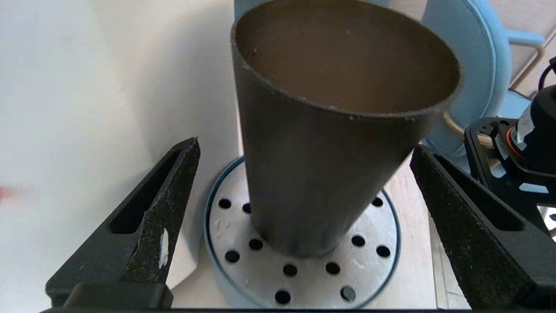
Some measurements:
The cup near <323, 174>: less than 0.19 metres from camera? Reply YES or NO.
YES.
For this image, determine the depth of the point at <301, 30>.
I'd estimate 0.127 metres.
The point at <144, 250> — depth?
Estimated at 0.077 metres.
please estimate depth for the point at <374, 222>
I'd say 0.186 metres.
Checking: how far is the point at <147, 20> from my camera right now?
Depth: 0.090 metres.
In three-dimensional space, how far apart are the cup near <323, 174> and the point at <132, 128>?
It comes to 0.067 metres.
